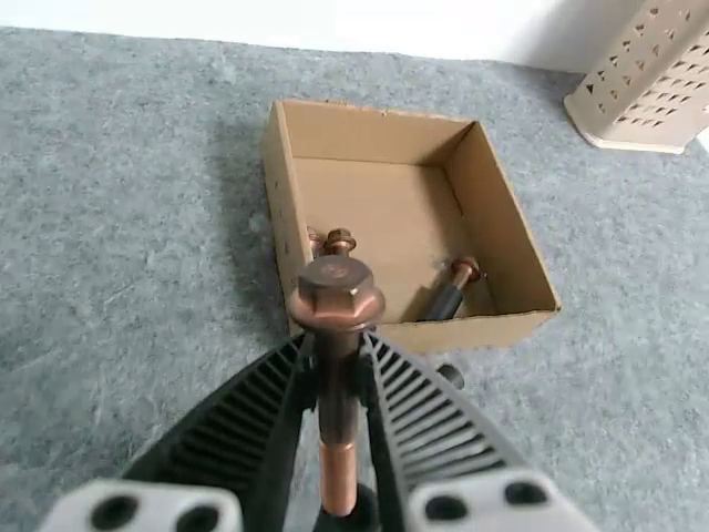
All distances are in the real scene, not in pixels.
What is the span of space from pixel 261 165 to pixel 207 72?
93 millimetres

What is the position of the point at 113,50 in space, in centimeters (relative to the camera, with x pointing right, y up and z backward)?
(-17.2, 15.3, -35.8)

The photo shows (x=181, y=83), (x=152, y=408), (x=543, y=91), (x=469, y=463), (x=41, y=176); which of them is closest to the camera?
(x=469, y=463)

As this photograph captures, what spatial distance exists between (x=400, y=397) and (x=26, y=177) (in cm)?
28.0

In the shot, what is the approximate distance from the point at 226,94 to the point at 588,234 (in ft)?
1.015

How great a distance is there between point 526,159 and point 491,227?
13.2 centimetres

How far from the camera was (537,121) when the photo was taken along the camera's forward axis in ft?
1.573

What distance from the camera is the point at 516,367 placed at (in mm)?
325

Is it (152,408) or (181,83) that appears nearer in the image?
(152,408)

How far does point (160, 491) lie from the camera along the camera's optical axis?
0.245 ft

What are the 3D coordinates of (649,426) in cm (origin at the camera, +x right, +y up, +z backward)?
(19.5, -10.6, -33.2)

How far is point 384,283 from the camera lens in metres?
0.326

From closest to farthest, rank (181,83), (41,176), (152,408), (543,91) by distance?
(152,408) < (41,176) < (181,83) < (543,91)

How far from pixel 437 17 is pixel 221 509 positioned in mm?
461

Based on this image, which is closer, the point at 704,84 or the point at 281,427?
the point at 281,427

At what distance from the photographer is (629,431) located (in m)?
0.324

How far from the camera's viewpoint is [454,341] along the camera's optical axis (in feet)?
0.988

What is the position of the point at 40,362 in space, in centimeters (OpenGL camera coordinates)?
(-14.8, -4.6, -23.6)

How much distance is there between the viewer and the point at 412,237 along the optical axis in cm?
35.5

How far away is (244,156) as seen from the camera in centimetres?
34.6

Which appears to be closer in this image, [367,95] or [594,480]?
[594,480]

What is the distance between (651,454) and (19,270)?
386 millimetres

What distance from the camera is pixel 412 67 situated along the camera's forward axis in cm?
46.3
